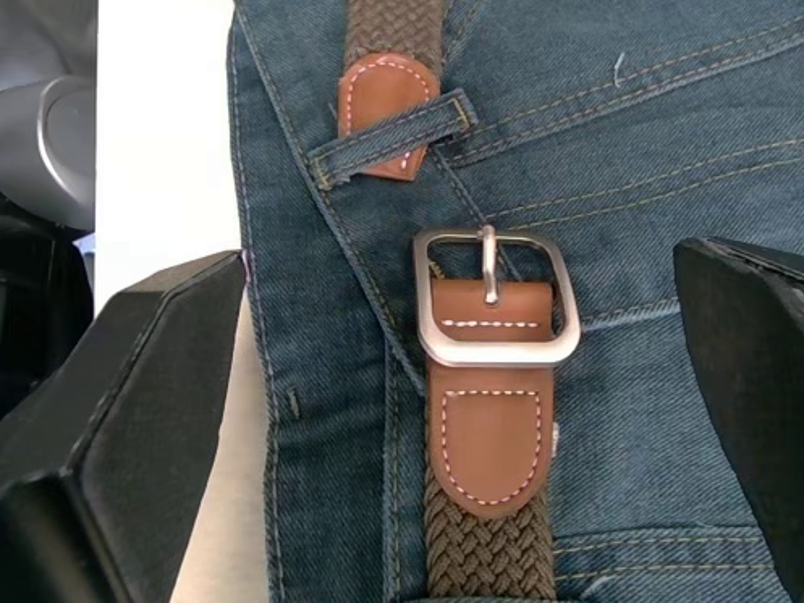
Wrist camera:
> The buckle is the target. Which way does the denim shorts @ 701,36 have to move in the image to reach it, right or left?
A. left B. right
A
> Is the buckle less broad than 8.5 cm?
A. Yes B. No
A
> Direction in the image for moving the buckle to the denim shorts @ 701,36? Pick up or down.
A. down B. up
B
